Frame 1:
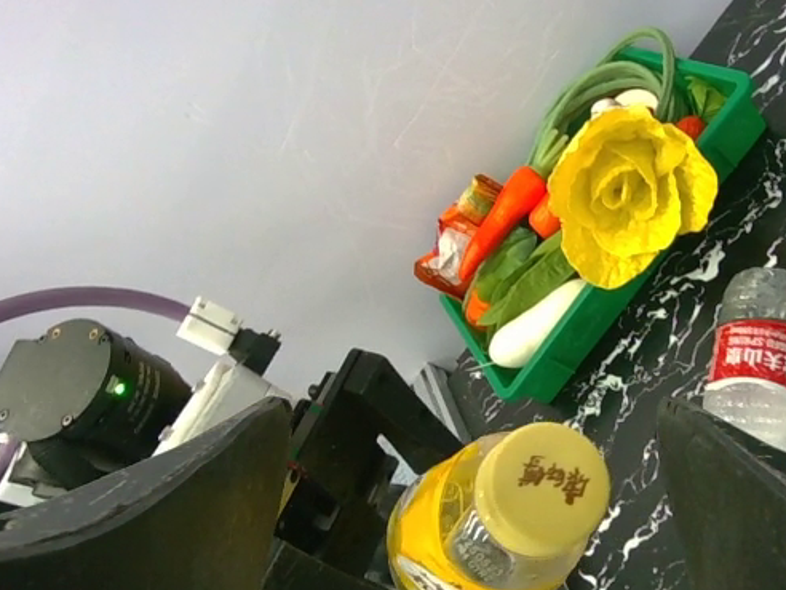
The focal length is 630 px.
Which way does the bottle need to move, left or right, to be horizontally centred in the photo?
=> left
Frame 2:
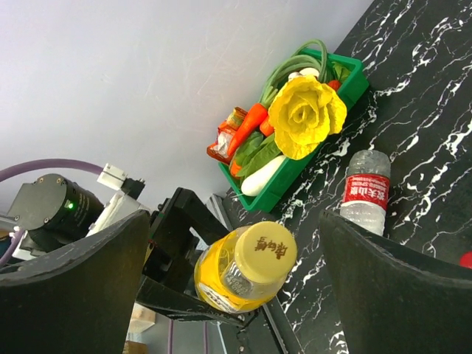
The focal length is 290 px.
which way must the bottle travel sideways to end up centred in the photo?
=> left
